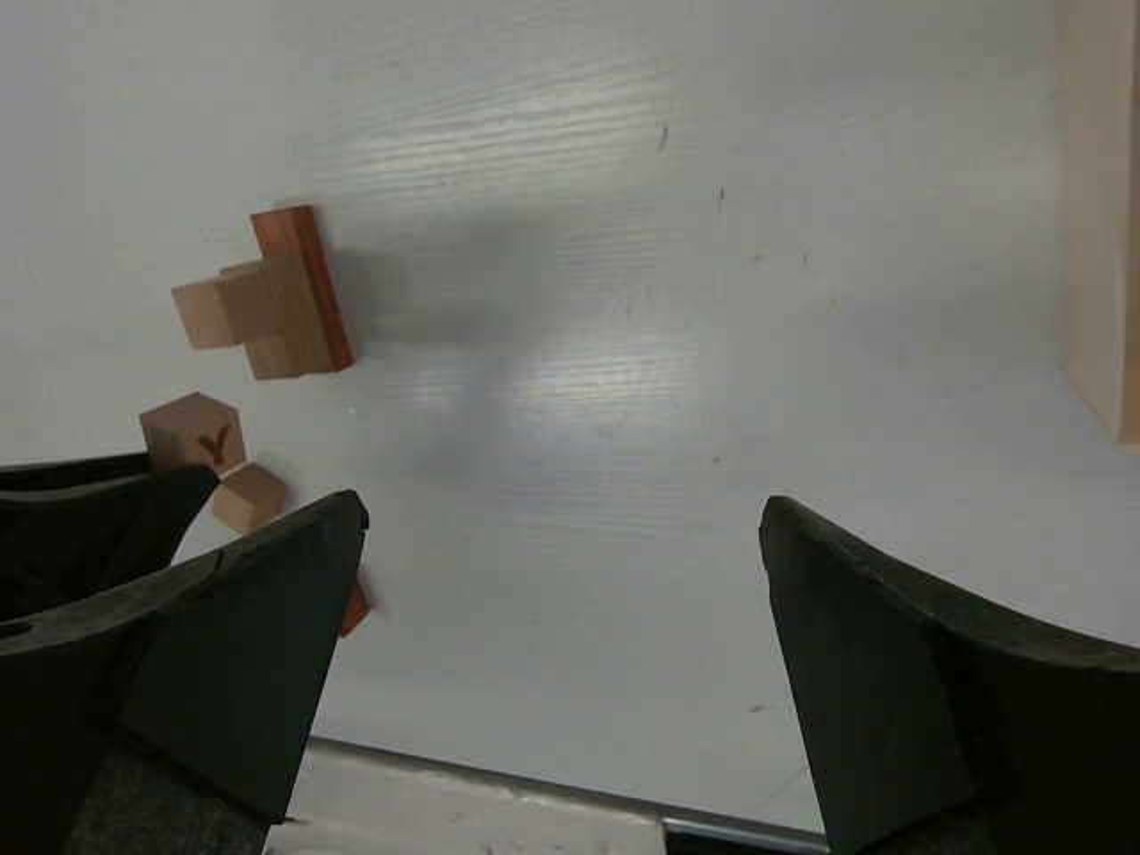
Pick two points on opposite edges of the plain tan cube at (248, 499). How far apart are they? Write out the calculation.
Physical size ~ 4.1 cm
Endpoints: (230, 528), (267, 473)
Apparent size = sqrt((267 - 230)**2 + (528 - 473)**2) = 66 px
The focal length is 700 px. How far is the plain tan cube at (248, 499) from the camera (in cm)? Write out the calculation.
Depth = focal length * physical size / apparent size = 700 * 4.1 / 66 = 43.5 cm
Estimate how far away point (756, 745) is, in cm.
41.0
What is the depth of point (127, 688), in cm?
7.5
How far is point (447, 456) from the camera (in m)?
0.403
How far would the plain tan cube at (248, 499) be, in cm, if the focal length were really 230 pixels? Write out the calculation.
Depth = focal length * physical size / apparent size = 230 * 4.1 / 66 = 14.3 cm
